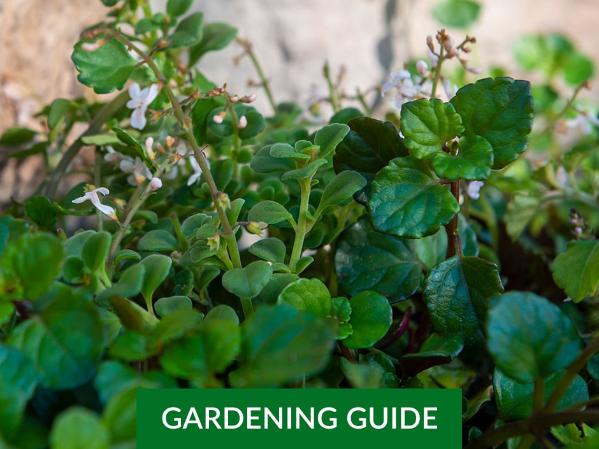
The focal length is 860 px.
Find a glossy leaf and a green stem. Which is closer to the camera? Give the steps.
Glossy leaf: at (281, 348), depth: about 24.6 cm
Green stem: at (194, 146), depth: about 29.5 cm
Compare the depths: 24.6 < 29.5
Closer: glossy leaf
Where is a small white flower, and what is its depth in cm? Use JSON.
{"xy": [141, 103], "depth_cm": 33.4}
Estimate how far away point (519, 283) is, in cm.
40.2
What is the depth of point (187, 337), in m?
0.251
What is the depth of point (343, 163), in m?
0.325
